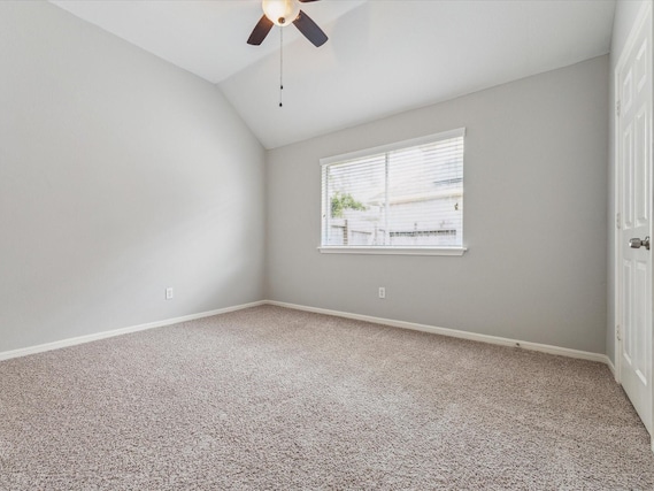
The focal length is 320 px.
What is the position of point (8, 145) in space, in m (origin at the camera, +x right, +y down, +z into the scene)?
(-2.53, -0.79, 2.49)

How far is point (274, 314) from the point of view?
13.5ft

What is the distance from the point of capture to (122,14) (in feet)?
9.41

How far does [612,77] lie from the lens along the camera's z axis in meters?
2.37

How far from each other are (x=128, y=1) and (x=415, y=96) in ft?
9.03

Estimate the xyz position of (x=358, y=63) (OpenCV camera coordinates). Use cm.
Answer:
(31, -181, 320)

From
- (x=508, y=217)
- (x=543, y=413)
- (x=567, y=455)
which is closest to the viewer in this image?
(x=567, y=455)

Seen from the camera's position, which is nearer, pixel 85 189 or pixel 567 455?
pixel 567 455

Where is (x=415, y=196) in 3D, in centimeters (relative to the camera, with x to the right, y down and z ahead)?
(97, -54, 353)

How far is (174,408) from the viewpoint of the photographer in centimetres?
173

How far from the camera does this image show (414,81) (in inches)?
124

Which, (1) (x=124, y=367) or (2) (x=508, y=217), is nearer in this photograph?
(1) (x=124, y=367)

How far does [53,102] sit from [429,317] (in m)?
4.01

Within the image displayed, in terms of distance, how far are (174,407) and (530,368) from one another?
239cm

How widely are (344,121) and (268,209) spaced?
5.56 feet

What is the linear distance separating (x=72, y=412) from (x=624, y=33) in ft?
12.7

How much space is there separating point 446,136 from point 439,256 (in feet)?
3.96

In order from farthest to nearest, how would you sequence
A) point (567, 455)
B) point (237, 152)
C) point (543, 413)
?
1. point (237, 152)
2. point (543, 413)
3. point (567, 455)

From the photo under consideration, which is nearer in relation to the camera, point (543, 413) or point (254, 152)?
point (543, 413)

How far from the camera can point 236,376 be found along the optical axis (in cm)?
218

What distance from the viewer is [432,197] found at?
3397mm

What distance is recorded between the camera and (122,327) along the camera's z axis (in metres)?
3.19

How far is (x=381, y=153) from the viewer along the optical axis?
3.77 m
